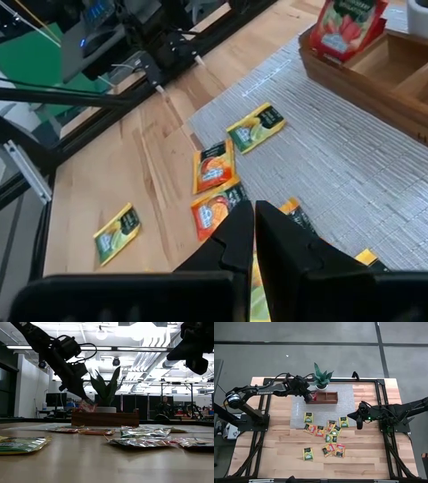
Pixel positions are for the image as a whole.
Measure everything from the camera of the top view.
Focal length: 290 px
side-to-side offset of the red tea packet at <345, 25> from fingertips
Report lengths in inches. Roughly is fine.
Right by 5 in
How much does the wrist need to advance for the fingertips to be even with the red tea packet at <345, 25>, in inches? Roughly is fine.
About 11 in
